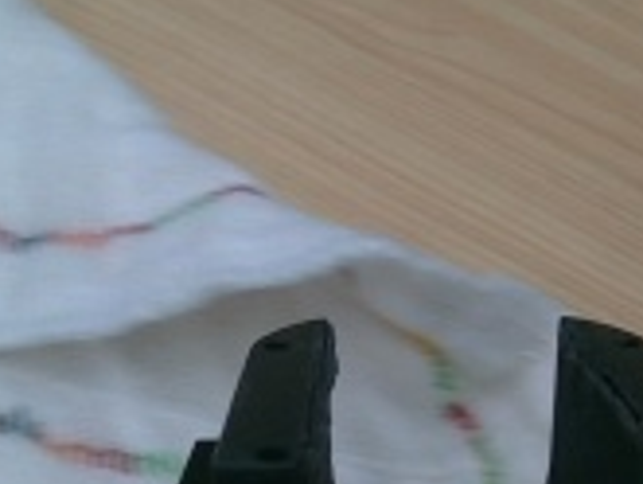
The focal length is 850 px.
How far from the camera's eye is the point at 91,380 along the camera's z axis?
166 millimetres

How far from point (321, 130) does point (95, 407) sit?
0.09m

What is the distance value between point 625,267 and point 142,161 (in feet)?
0.37

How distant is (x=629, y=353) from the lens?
0.09 meters

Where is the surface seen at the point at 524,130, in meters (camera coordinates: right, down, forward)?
(0.052, -0.028, 0.219)

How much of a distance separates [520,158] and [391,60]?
46mm

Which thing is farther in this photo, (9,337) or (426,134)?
(426,134)

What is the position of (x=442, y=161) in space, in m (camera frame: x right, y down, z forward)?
(0.030, -0.019, 0.210)

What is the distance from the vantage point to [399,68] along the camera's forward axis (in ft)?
0.76

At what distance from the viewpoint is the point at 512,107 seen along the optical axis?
0.734 ft

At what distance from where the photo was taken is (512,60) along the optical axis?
23.6 cm

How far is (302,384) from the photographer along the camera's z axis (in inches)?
3.38

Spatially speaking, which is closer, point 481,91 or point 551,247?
point 551,247

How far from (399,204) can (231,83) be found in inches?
2.23

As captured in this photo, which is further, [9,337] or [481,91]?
[481,91]

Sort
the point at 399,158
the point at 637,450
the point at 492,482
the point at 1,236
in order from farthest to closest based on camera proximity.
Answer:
1. the point at 399,158
2. the point at 1,236
3. the point at 492,482
4. the point at 637,450

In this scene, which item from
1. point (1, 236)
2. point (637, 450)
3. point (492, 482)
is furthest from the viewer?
point (1, 236)

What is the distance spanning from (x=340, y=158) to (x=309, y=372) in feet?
0.41

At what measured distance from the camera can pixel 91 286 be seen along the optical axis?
175 millimetres

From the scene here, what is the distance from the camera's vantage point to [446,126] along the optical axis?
218 millimetres

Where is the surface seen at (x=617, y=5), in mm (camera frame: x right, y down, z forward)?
(89, -70, 256)

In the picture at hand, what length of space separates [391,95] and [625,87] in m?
0.07

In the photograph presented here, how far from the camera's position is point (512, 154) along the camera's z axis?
0.21 meters
